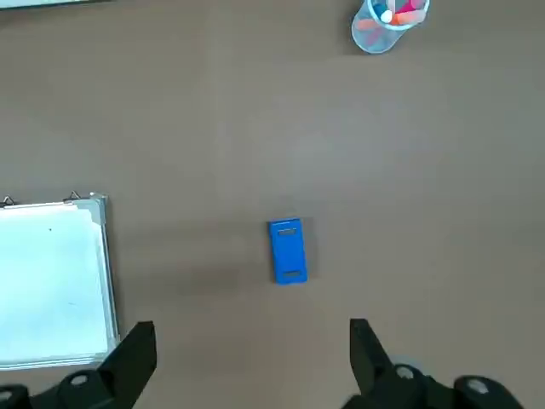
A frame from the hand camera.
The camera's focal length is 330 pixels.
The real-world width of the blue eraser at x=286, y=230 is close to 5.4 centimeters.
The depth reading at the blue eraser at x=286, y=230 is 54.8 centimeters.
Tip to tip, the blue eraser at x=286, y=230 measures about 10.9 centimeters.
